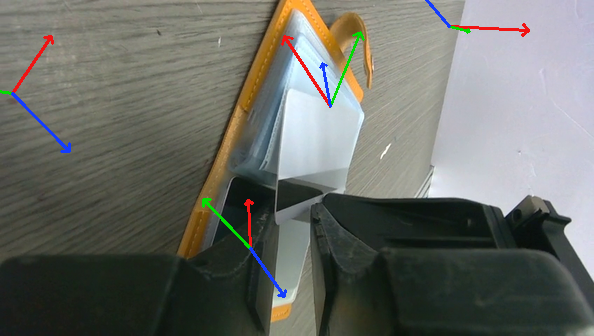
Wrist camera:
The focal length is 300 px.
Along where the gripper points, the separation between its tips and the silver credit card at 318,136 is 3 centimetres.
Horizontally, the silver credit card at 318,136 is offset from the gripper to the right.
